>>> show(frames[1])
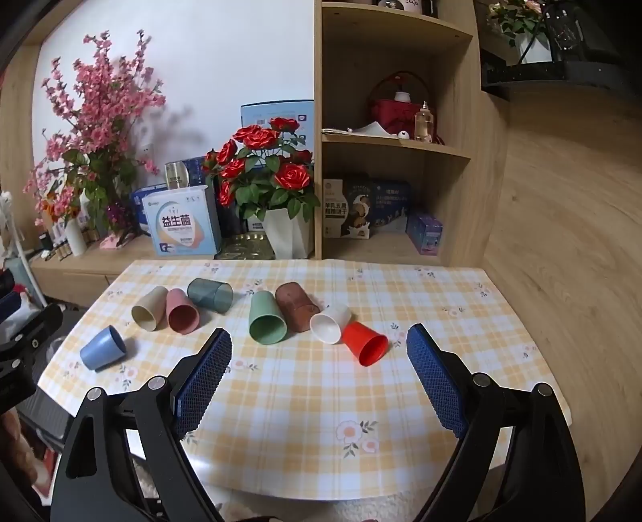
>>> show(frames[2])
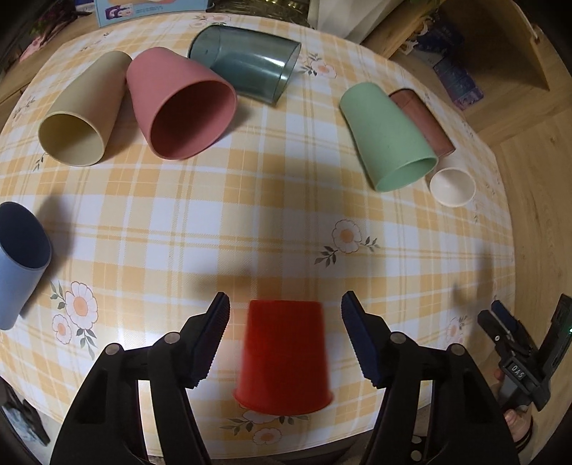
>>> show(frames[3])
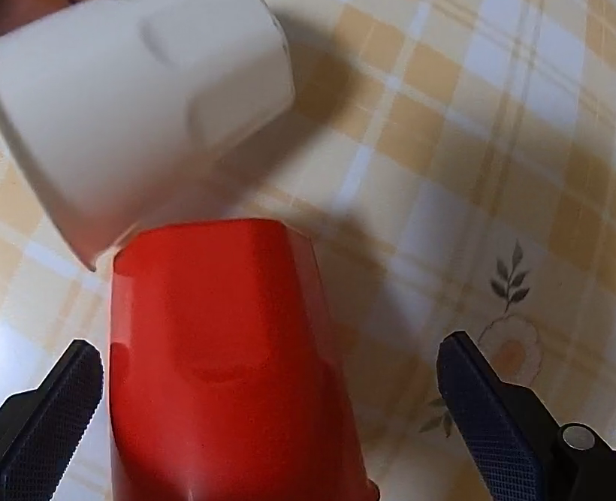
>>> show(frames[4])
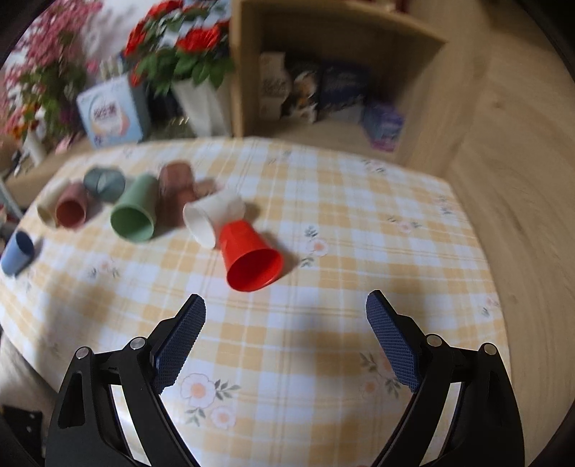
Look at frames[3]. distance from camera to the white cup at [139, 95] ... 8.5 centimetres
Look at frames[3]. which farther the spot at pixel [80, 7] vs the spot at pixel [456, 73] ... the spot at pixel [456, 73]
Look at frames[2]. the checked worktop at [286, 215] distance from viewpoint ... 17.8 centimetres
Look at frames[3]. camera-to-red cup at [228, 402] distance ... 8.1 centimetres
